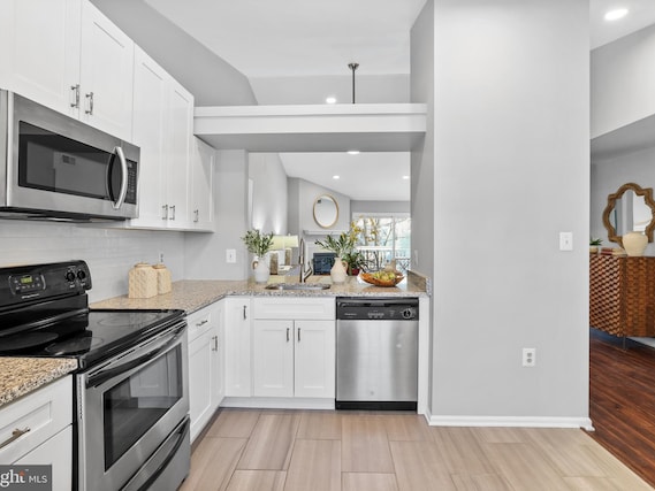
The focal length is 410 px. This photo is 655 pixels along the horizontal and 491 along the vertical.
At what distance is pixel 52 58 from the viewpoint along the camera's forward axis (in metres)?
1.55

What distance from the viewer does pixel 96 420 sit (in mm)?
1313

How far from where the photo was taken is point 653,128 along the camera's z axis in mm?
3684

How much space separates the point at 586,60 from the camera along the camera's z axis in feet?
8.24

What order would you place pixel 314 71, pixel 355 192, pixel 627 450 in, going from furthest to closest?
pixel 355 192, pixel 314 71, pixel 627 450

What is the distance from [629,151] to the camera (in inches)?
179

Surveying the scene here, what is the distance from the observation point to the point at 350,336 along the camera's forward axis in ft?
9.14

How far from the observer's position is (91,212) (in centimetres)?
174

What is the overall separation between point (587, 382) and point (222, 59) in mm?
3677

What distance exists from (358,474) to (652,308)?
3.97m

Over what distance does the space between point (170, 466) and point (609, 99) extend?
15.1 ft

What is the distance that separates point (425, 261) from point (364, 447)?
1264 millimetres

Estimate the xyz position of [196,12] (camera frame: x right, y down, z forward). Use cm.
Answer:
(-91, -162, 288)

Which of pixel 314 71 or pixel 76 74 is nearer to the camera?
pixel 76 74

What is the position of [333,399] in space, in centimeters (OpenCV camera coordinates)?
(4, 106, 283)

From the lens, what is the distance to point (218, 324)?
270 centimetres

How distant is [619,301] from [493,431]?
2821 millimetres

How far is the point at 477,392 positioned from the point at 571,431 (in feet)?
1.98

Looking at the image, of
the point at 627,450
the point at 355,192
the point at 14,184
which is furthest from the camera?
the point at 355,192

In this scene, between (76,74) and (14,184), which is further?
(76,74)

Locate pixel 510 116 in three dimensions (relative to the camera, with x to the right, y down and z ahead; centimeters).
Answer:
(115, -81, 253)

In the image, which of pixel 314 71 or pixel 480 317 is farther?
pixel 314 71

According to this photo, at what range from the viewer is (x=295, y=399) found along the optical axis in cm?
287
